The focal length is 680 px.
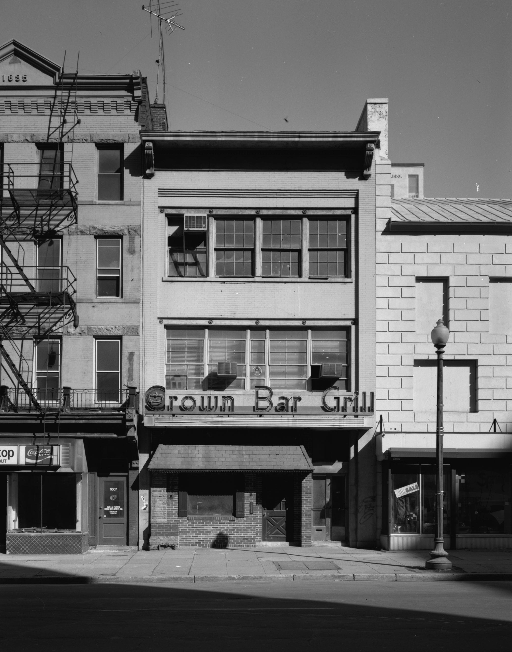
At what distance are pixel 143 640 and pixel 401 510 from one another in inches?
480

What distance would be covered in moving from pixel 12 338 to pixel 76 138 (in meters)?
7.00

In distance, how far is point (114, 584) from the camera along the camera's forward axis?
16.5 m

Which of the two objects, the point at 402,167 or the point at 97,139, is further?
the point at 402,167

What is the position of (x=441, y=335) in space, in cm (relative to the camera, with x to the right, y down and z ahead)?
(489, 24, 1780)

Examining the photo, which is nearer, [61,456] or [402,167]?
[61,456]

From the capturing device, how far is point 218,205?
74.6 feet

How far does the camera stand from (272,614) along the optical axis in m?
12.5

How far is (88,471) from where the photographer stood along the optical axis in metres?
21.7

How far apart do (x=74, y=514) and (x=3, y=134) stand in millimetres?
12714

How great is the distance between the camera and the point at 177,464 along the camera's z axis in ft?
69.0

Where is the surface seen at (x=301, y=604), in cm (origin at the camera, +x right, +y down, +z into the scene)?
(89, 548, 1330)

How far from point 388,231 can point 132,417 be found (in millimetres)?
10257

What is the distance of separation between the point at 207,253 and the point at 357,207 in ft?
17.3

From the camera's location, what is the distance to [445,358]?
72.6 ft

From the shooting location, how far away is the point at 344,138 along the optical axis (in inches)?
872

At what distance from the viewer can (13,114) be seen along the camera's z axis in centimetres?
2277

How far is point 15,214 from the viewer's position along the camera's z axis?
72.1ft

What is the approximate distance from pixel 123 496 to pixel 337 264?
10.4 meters

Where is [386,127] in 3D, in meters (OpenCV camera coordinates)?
(4.77, -7.24, 24.66)
